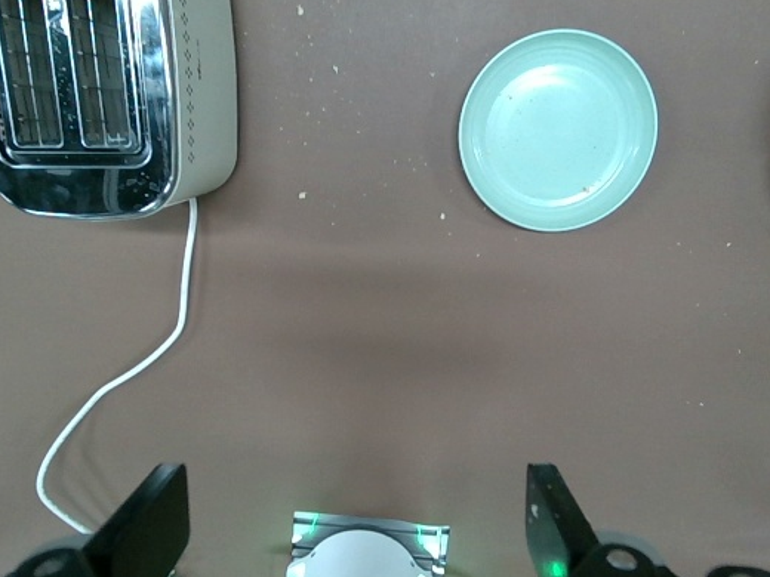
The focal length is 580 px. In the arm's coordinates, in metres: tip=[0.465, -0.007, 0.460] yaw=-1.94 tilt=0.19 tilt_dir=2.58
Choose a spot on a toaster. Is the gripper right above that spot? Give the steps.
Toaster: pixel (92, 15)
Going straight down, the gripper lands at: (401, 199)
Offset right in the picture: about -0.220 m
Offset up in the picture: about 0.168 m
Picture right, in the arm's axes = (cos(yaw), sin(yaw)) = (cos(-1.94), sin(-1.94)) = (-0.361, -0.933)
Picture up, in the arm's axes = (-sin(yaw), cos(yaw)) = (0.933, -0.361)
Move = offset right * picture right + offset up * picture up = -0.220 * (-0.361, -0.933) + 0.168 * (0.933, -0.361) = (0.236, 0.145) m
Goal = tip + move = (0.465, -0.007) + (0.236, 0.145) = (0.701, 0.138) m
Length of the move = sqrt(0.236^2 + 0.145^2) = 0.277 m
Lined up (within 0.02 m)? 0.277 >= 0.02, so no
